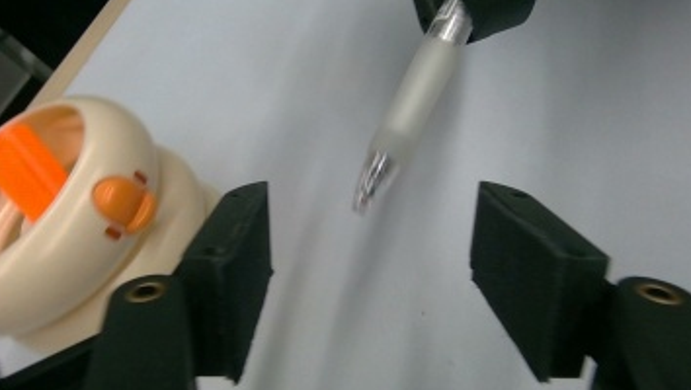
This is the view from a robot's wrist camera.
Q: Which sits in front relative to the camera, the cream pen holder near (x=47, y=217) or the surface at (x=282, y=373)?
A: The cream pen holder near (x=47, y=217)
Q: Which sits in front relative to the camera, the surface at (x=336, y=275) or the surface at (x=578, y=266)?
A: The surface at (x=578, y=266)
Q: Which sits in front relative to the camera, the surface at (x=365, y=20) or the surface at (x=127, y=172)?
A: The surface at (x=127, y=172)
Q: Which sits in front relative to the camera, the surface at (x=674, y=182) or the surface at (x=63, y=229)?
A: The surface at (x=63, y=229)
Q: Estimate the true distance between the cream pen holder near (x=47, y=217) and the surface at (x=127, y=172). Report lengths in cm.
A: 2.9 cm
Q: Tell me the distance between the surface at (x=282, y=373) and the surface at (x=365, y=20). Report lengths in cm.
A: 22.5 cm
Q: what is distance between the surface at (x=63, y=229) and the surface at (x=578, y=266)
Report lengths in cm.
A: 14.8 cm
